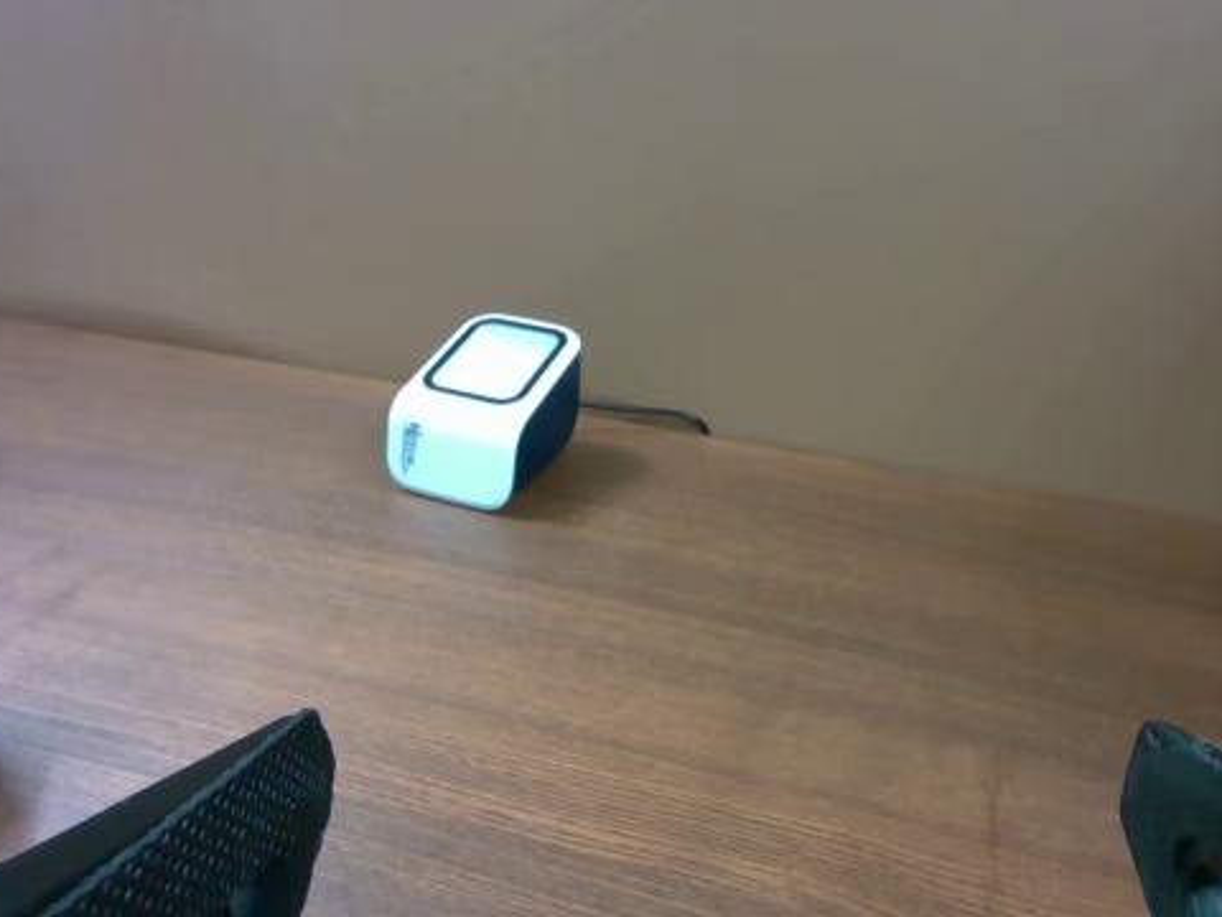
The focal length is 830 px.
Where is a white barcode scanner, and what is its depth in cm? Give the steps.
Position in the image: (484, 408)
Edges: (403, 388), (571, 430)
Apparent span = sqrt((571 - 403)^2 + (430 - 388)^2) = 173 px
Physical span ≈ 10.9 cm
Distance = focal length * physical span / apparent span = 830 * 10.9 / 173 = 52.3 cm
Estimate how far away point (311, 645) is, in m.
0.382
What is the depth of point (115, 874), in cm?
6.2
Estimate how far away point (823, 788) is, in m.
0.336
